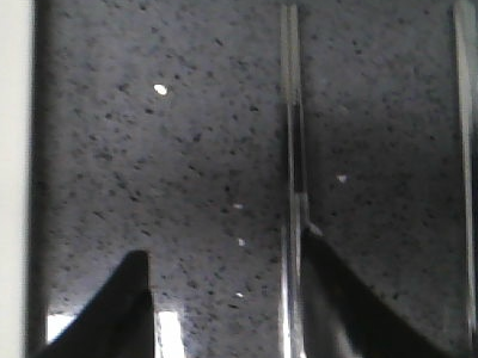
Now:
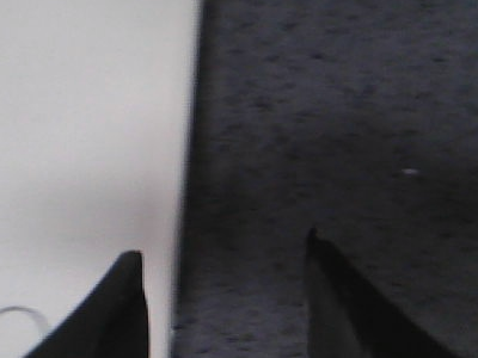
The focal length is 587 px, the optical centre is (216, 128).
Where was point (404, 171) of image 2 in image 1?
[232, 206]
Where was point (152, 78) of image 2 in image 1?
[5, 138]
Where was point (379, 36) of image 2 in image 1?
[202, 90]
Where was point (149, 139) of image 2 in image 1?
[5, 192]
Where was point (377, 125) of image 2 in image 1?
[203, 168]
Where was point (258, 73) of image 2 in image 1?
[99, 128]
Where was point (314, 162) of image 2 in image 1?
[151, 203]
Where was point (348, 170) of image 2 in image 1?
[180, 208]
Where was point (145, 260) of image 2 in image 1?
on the gripper
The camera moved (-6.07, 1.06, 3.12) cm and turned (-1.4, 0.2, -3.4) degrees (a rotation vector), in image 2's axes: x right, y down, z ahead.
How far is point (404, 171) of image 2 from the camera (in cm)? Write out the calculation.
Same point in image 1: (232, 206)
Lens distortion: small
With the camera's turn undone = (232, 206) rotated by (1.4, -0.2, 3.4) degrees = (226, 192)
Shift in x = 226 - 404 = -178 px
Pixels from centre = 226 - 216 = 10 px
Depth = (focal length * move right - pixels from centre * move ahead) / shift = (587 * (-6.07) - 10 * 3.12) / (-178) = (-3563.09 - 31.2) / (-178) = -3594.29 / (-178) = 20.2 cm
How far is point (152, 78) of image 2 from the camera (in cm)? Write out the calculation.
Same point in image 1: (5, 138)
Lens distortion: small
With the camera's turn undone = (5, 138) rotated by (1.4, -0.2, 3.4) degrees = (3, 111)
Shift in x = 3 - 152 = -149 px
Pixels from centre = 3 - 216 = -213 px
Depth = (focal length * move right - pixels from centre * move ahead) / shift = (587 * (-6.07) - (-213) * 3.12) / (-149) = (-3563.09 - (-664.56)) / (-149) = -2898.53 / (-149) = 19.5 cm
